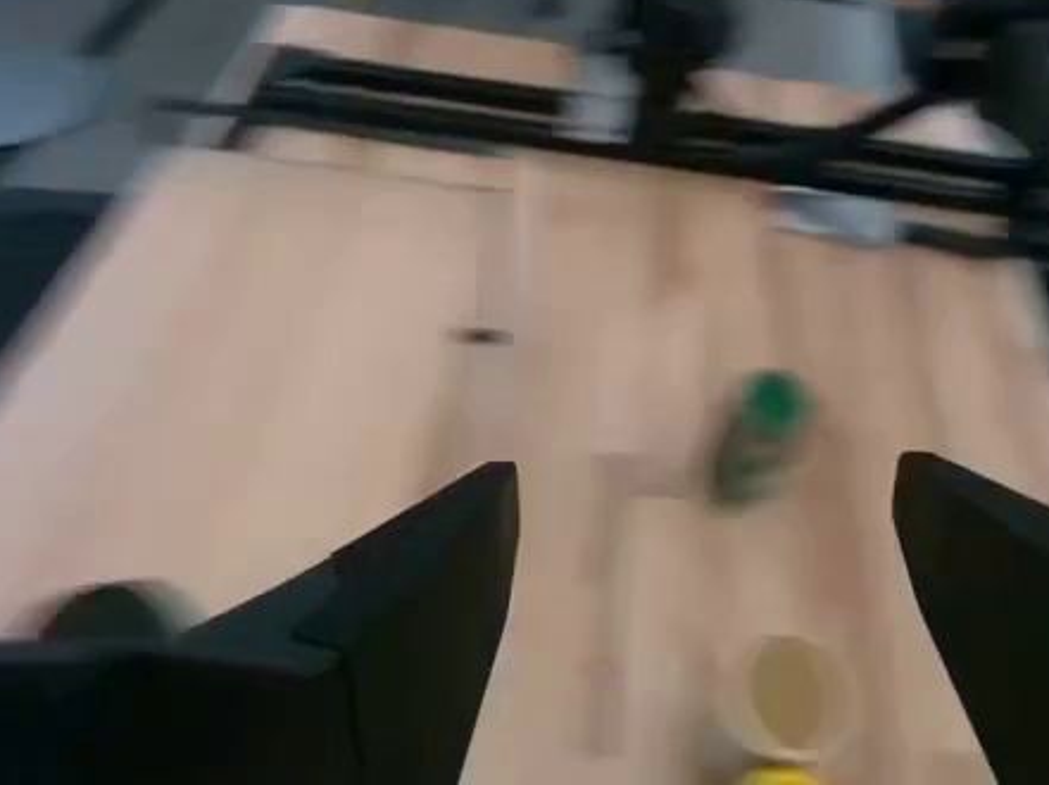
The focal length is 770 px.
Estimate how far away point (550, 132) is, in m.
0.744
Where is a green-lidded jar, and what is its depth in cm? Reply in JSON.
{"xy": [767, 424], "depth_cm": 45.5}
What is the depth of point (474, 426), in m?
0.547
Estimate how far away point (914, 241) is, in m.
0.752
